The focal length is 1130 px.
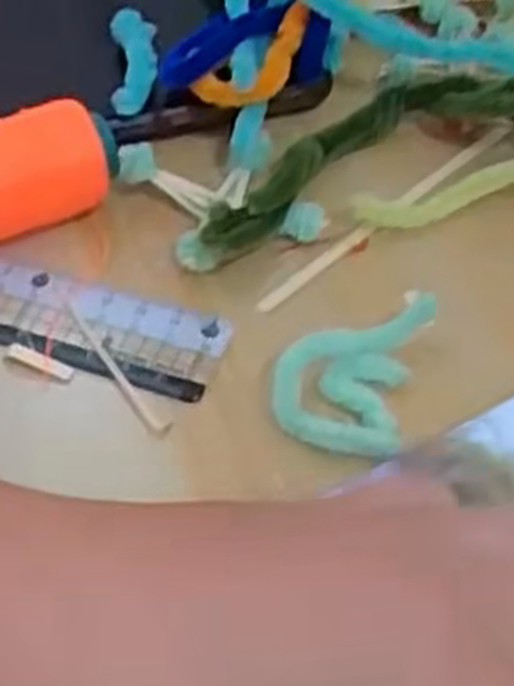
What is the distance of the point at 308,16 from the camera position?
1.139ft

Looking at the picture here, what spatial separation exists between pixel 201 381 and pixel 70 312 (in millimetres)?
42

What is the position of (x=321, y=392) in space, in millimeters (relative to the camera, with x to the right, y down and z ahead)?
(16, 13, 286)

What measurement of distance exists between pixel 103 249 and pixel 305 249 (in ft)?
0.188

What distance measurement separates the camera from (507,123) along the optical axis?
13.92 inches

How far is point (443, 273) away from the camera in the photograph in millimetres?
326

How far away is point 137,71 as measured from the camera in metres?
0.341

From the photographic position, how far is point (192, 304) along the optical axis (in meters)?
0.308

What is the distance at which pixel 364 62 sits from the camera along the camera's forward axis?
0.372 m

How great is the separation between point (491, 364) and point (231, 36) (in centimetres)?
12.4

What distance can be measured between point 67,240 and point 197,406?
69 mm

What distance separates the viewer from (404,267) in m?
0.325

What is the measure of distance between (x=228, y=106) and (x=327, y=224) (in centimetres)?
4.6

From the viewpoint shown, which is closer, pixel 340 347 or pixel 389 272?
pixel 340 347

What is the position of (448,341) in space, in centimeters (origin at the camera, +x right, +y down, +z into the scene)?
(5.2, 0.0, 30.8)

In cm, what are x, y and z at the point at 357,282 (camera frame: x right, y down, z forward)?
(2.8, -1.7, 32.1)

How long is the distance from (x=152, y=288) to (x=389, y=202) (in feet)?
0.239

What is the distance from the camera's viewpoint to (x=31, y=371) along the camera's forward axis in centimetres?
29.2

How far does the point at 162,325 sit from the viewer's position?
302 millimetres
